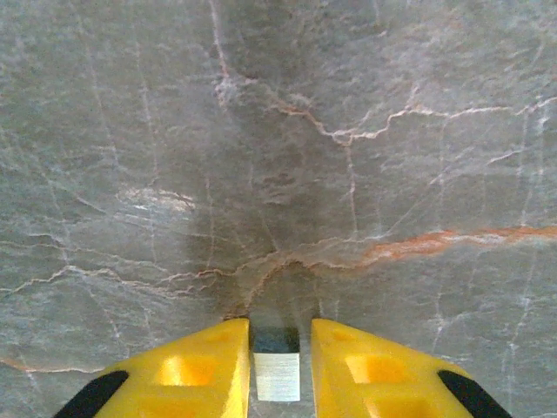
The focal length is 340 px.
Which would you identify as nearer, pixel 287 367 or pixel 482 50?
pixel 482 50

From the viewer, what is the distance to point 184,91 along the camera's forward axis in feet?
0.224

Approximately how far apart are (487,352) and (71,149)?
0.383ft

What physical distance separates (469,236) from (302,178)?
0.041 metres

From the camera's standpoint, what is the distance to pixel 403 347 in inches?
2.86

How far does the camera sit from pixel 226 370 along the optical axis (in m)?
0.064

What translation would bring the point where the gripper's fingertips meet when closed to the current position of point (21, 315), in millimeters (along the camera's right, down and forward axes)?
(-73, -5, 1)

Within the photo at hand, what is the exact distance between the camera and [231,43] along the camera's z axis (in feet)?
0.211

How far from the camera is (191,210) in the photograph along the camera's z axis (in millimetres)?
79

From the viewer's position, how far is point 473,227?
0.254 ft

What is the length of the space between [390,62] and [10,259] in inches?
4.00

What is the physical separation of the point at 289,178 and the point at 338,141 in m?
0.013

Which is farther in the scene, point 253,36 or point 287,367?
point 287,367

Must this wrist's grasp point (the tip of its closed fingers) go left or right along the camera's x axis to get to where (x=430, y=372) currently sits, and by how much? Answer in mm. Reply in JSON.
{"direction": "right", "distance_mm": 27}

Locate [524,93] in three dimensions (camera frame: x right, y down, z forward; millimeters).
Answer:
(47, -22, 65)

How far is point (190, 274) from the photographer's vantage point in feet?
0.283

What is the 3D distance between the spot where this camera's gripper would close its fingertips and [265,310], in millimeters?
10

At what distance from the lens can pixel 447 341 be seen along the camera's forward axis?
0.091 metres

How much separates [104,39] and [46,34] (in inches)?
0.45

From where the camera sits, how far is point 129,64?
0.067 m

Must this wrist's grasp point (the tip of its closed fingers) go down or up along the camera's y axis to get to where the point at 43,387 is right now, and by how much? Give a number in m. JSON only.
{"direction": "down", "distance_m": 0.022}

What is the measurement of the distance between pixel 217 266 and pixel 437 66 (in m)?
0.065

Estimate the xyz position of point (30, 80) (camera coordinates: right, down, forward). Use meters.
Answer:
(-0.051, -0.026, 0.069)

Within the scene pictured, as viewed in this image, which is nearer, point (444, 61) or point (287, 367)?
point (444, 61)

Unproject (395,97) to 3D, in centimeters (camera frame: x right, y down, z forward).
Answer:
(2.2, -2.1, 6.7)
